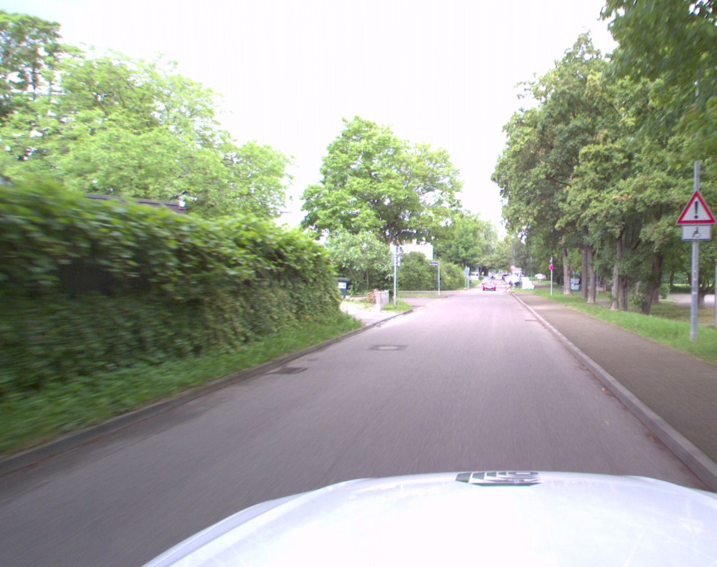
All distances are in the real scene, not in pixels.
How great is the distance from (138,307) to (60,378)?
1463mm

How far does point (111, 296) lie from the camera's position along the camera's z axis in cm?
785

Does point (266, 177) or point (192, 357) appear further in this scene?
point (266, 177)

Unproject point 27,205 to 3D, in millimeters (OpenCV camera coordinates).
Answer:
(-3371, -830, 6551)

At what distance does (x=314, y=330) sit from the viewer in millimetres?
12355

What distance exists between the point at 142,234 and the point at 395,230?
1464 inches

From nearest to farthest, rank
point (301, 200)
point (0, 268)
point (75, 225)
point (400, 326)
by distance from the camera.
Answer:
point (0, 268), point (75, 225), point (400, 326), point (301, 200)

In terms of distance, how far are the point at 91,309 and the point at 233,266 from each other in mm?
2404

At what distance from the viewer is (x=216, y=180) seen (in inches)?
1382

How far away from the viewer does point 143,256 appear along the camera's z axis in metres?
8.01

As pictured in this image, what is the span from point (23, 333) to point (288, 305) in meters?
6.53

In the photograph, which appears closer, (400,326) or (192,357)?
(192,357)

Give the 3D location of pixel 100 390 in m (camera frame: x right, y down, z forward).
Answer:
(-2.78, 1.20, 6.75)

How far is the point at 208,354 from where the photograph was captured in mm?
8817

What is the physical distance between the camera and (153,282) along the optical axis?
28.0 feet

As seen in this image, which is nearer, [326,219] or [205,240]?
[205,240]

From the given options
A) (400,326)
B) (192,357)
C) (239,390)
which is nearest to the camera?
(239,390)

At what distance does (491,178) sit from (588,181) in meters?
8.75

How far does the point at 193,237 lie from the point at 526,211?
61.9 ft

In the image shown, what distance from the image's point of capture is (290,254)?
12586 mm

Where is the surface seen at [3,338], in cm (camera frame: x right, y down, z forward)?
(-330, 52, 605)

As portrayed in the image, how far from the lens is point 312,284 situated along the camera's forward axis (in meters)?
14.3

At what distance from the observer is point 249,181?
36.2 m
